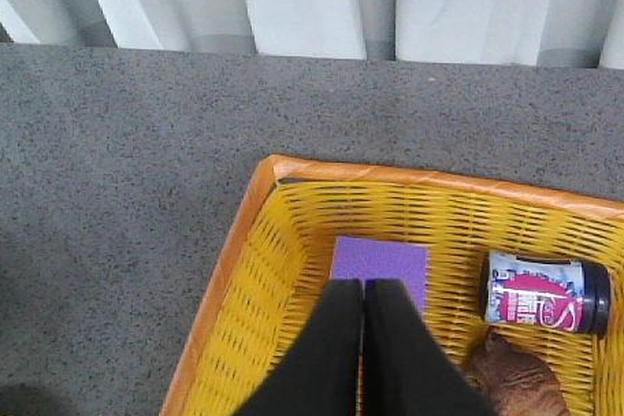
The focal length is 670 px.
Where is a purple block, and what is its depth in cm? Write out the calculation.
Pixel: (361, 259)
Opposite edges: (333, 264), (426, 280)
Size in pixels = sqrt((426 - 333)**2 + (280 - 264)**2) = 94 px
Real size ~ 5.9 cm
Depth = focal length * real size / size in pixels = 670 * 5.9 / 94 = 42.1 cm
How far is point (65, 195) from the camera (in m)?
0.55
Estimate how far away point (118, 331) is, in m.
0.48
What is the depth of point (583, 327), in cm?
43.4
